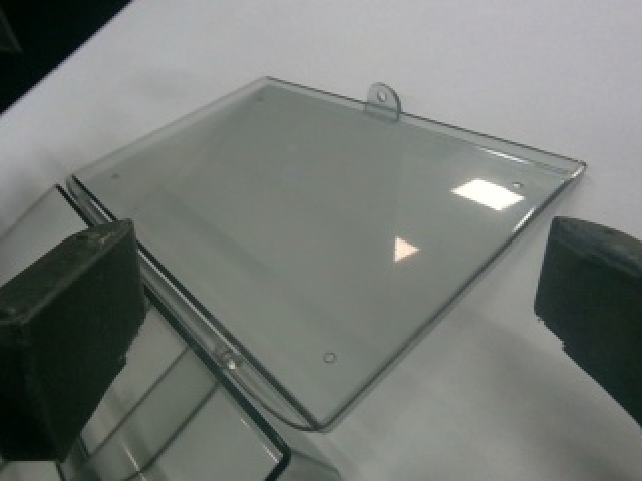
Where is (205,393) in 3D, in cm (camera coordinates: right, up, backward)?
(-4.2, -5.6, -15.8)

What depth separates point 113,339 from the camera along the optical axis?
0.253ft

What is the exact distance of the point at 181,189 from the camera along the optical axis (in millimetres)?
237

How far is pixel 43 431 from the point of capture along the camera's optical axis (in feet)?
0.20

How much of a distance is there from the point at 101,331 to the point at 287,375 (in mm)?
87

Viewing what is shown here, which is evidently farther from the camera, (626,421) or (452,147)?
(452,147)

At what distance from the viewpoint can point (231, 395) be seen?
153mm

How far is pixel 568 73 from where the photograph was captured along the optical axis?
0.585 feet

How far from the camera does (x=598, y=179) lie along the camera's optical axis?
14.8 centimetres

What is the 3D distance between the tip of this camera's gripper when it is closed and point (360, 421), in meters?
0.05

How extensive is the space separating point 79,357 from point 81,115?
0.34 metres

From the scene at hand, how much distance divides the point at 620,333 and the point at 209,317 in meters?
0.14

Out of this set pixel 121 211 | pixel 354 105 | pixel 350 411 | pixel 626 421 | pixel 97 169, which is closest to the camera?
pixel 626 421

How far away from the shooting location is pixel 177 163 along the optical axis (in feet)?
0.83

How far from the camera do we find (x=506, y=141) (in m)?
0.17

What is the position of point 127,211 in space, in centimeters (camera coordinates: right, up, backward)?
(-11.1, 1.7, -24.5)

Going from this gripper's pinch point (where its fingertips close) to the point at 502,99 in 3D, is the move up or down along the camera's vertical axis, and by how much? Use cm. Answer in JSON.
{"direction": "up", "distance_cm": 6.6}

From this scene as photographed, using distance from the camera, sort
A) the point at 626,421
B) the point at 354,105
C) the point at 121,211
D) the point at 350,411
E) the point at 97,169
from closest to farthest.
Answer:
1. the point at 626,421
2. the point at 350,411
3. the point at 354,105
4. the point at 121,211
5. the point at 97,169

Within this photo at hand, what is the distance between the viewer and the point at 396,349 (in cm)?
14.2

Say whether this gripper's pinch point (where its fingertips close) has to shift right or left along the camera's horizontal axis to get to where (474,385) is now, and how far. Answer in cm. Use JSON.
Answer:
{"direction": "right", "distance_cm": 3.9}

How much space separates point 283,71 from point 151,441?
212 millimetres

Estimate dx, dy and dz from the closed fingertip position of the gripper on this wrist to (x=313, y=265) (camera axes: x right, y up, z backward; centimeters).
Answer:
(-0.8, -0.3, -6.0)

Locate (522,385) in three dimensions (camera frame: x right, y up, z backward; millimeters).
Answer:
(56, -40, -122)

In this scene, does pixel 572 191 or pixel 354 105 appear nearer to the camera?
pixel 572 191

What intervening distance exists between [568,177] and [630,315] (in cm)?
9.6

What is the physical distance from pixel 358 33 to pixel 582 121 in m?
0.14
